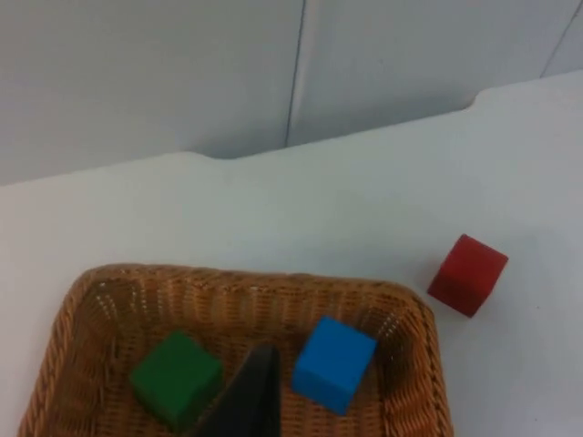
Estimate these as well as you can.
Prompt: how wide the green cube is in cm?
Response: 6.2 centimeters

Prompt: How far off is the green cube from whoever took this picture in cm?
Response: 40.4 centimeters

